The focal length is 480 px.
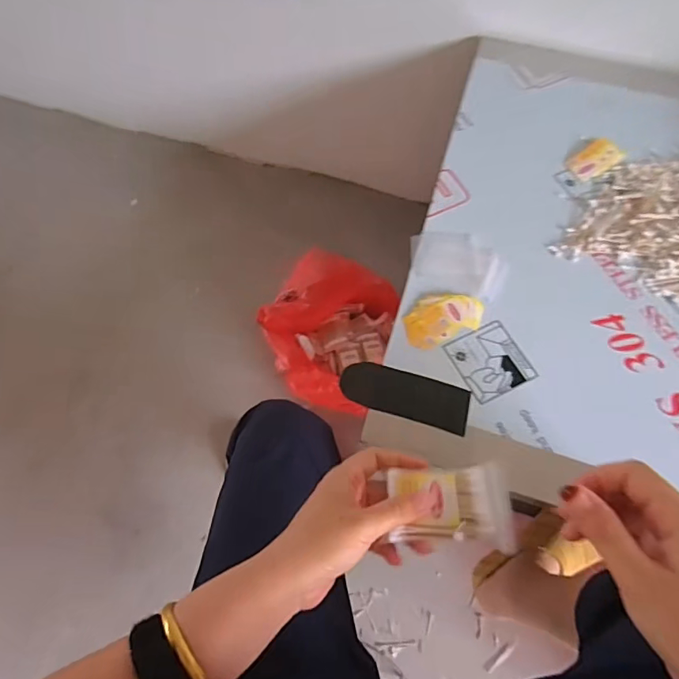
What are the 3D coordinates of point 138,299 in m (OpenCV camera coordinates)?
(-0.434, -0.084, 1.011)

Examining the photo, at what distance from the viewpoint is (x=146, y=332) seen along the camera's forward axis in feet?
3.349

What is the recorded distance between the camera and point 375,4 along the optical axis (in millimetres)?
1009

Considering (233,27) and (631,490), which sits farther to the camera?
(233,27)

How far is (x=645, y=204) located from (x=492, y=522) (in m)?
0.640

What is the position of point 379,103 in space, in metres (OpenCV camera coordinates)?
(0.085, -0.528, 1.125)

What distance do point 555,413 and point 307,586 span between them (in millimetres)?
500

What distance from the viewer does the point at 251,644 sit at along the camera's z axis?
0.983 feet

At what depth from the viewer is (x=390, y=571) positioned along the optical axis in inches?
37.18

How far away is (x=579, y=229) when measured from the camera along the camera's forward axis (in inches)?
29.74

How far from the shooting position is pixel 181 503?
97.3 cm

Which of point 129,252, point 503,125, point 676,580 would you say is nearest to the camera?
point 676,580

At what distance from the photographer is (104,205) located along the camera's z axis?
3.139 feet

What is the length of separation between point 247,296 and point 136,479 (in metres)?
0.478

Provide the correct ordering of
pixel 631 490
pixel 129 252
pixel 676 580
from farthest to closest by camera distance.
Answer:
pixel 129 252, pixel 631 490, pixel 676 580

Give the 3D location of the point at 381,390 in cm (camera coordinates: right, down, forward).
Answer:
(5.2, 6.9, 64.4)

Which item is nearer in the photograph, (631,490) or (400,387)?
(631,490)

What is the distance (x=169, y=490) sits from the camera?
0.969m

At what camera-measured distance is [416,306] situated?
0.682 meters

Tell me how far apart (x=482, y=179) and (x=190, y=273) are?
0.644 meters

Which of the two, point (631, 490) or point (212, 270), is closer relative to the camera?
point (631, 490)

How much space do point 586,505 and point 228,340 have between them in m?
0.923

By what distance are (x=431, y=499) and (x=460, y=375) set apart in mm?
320
